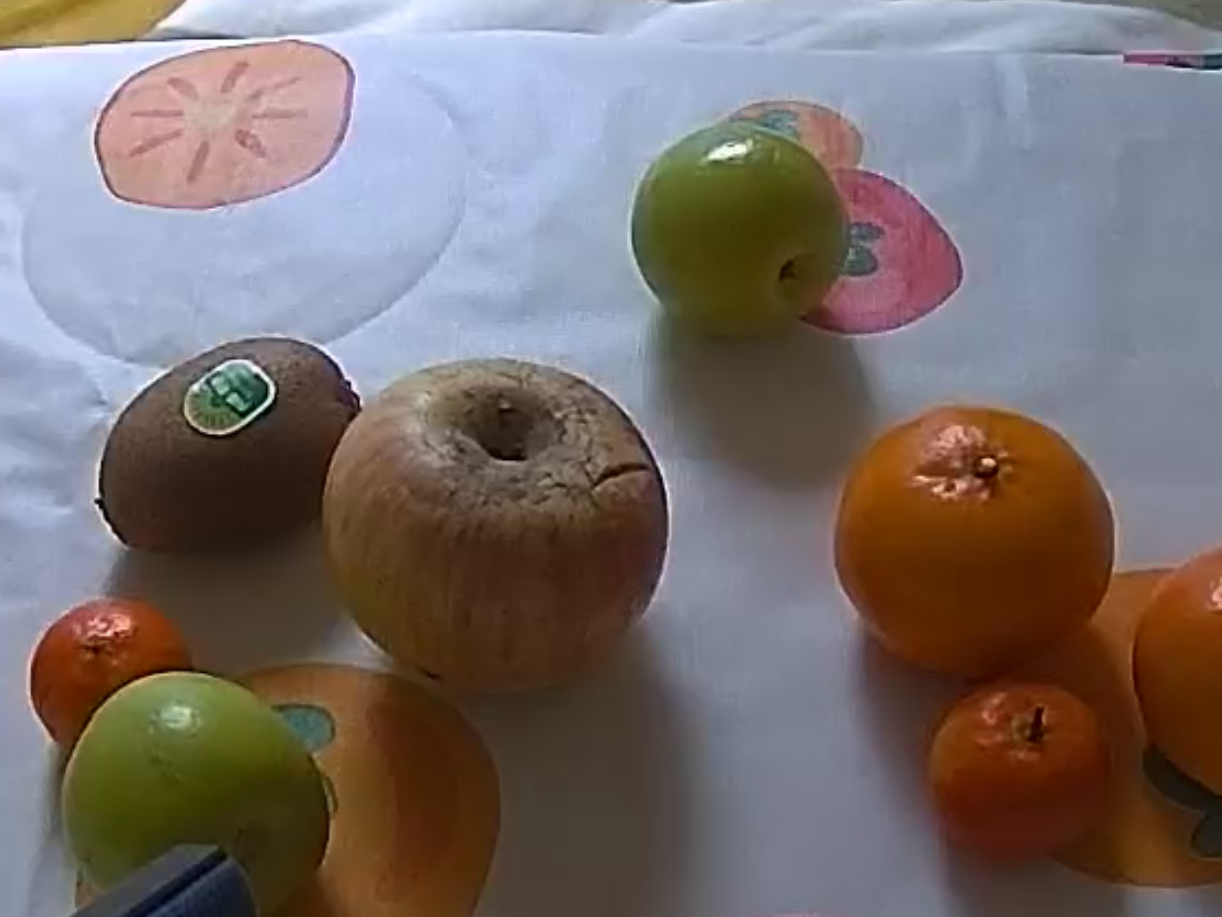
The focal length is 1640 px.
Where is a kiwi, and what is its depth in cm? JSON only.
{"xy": [213, 459], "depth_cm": 35.5}
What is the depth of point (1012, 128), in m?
0.482
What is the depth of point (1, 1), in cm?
78.5
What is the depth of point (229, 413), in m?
0.357
